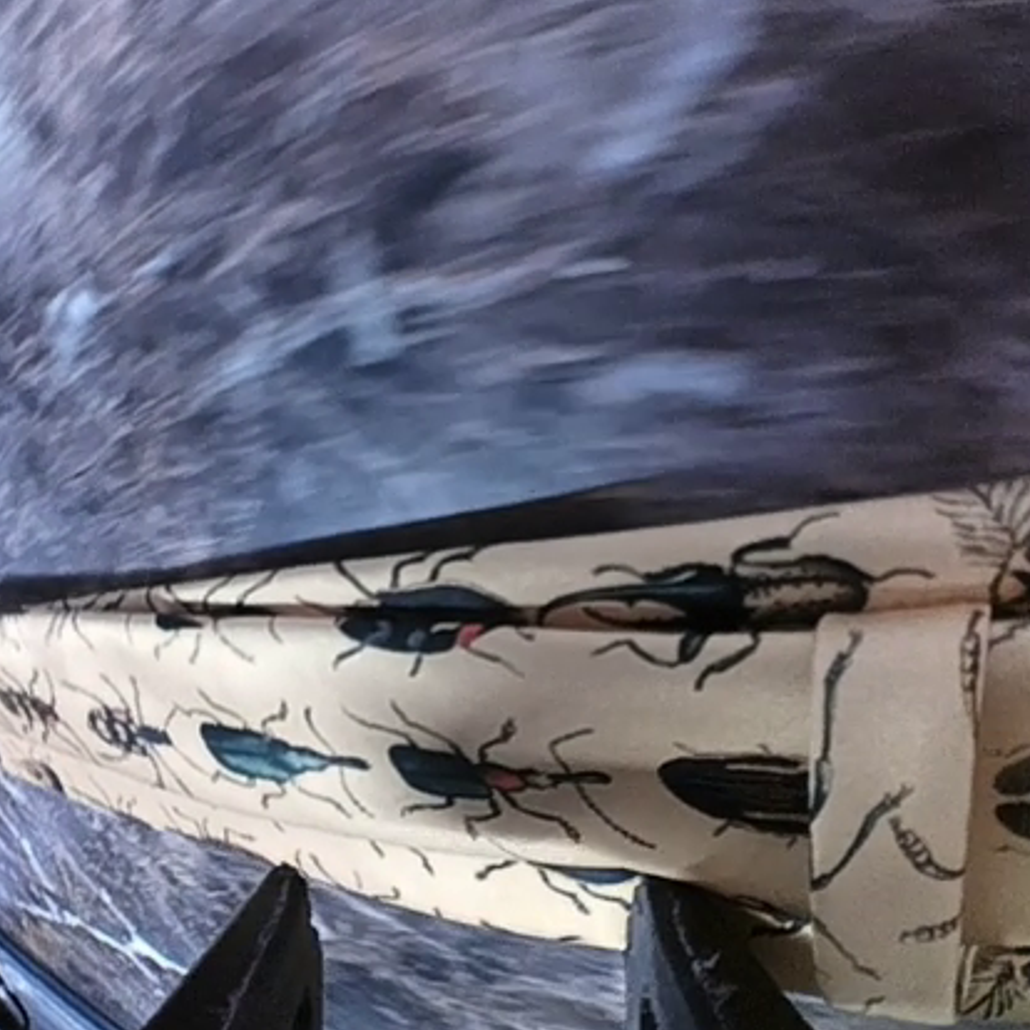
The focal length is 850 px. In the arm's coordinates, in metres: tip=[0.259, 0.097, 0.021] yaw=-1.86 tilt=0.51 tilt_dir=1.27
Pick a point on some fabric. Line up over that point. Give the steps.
Fabric: pixel (969, 732)
Going straight down, the gripper lands at: (503, 866)
Offset right in the image ≈ 0.044 m
Offset up in the image ≈ 0.042 m
Image right, in the arm's axes = (cos(yaw), sin(yaw)) = (cos(-1.86), sin(-1.86)) = (-0.285, -0.958)
Image up, in the arm's axes = (-sin(yaw), cos(yaw)) = (0.958, -0.285)
Move = offset right × image right + offset up × image up = 0.044 × (-0.285, -0.958) + 0.042 × (0.958, -0.285) = (0.028, -0.054) m
Goal = tip + move = (0.259, 0.097) + (0.028, -0.054) = (0.287, 0.043) m
Distance to move = √(0.028² + (-0.054)²) = 0.061 m
Lined up before moving (within 0.02 m)? 0.061 ≥ 0.02, so no
